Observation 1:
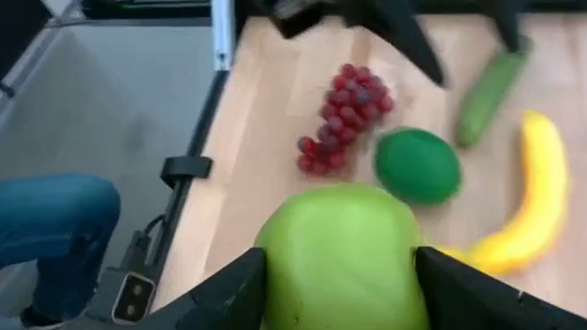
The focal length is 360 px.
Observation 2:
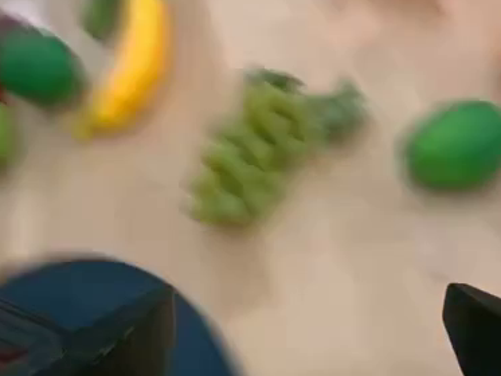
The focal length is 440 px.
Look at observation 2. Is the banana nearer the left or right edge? Left
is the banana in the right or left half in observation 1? Right
